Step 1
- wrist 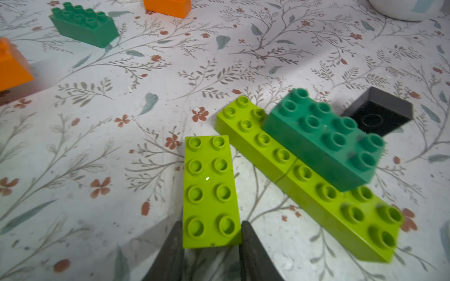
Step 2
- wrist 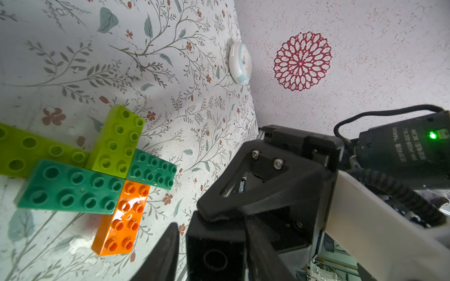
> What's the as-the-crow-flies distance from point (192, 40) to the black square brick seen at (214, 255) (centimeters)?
About 33.7 centimetres apart.
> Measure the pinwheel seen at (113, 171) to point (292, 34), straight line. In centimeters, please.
Close to 60.6 centimetres.
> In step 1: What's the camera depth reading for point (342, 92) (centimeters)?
Somewhere near 17.8 centimetres.
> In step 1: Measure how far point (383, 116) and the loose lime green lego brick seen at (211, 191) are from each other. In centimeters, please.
Around 14.7 centimetres.
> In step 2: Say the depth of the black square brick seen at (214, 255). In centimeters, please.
I'd estimate 8.1 centimetres.
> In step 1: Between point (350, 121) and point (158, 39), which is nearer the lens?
It's point (350, 121).
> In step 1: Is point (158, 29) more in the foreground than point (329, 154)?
no
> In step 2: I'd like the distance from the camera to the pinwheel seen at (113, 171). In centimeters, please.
The pinwheel seen at (113, 171) sits about 14.6 centimetres away.
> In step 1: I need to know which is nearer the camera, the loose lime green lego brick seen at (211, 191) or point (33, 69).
Pretty sure it's the loose lime green lego brick seen at (211, 191).
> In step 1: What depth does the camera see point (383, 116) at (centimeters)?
Depth: 13.4 centimetres.
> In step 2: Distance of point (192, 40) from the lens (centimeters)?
Somewhere near 30.9 centimetres.
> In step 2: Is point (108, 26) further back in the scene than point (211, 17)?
no
